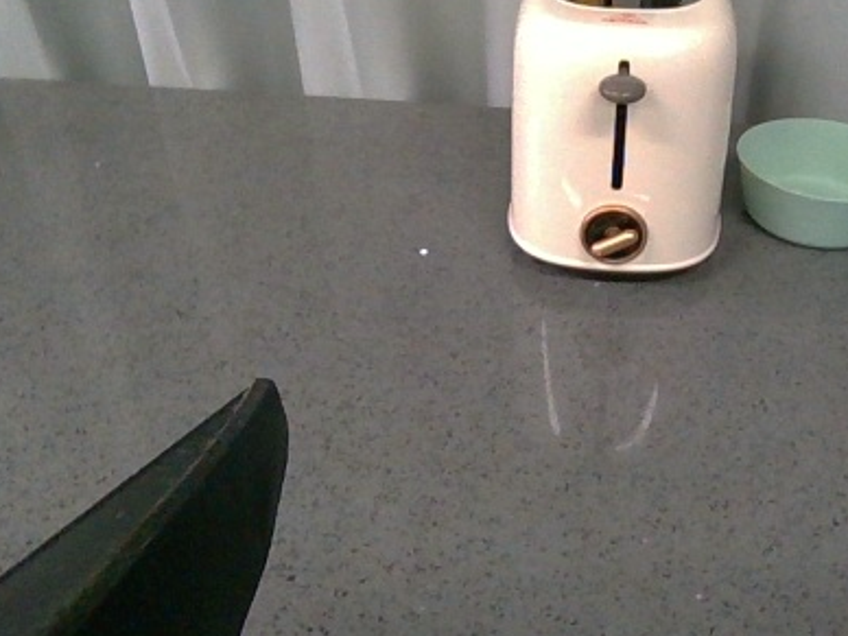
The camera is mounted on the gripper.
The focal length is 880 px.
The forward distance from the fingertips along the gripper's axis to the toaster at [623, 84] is 35.6 cm.
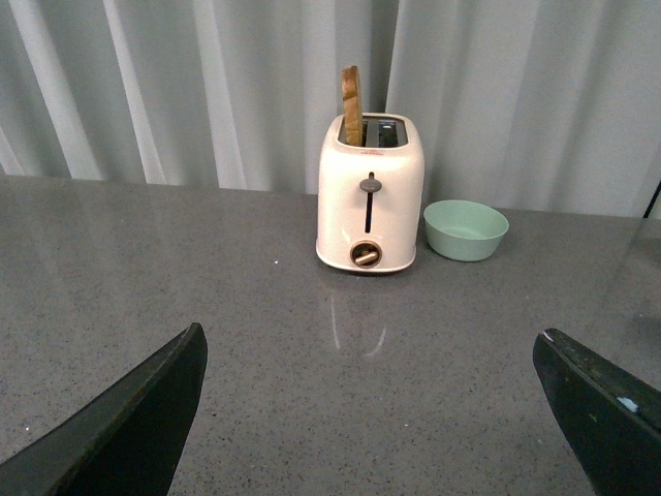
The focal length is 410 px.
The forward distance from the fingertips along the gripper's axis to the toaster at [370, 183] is 35.6 cm.
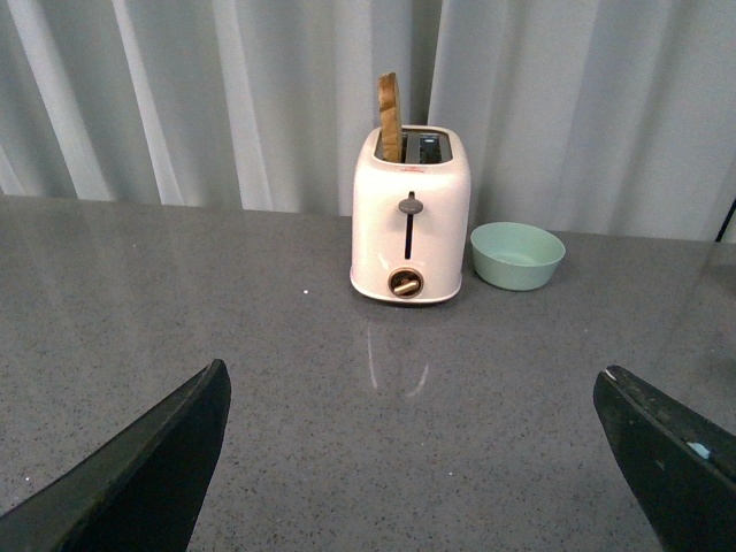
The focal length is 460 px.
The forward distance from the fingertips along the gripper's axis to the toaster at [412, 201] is 35.2 cm.
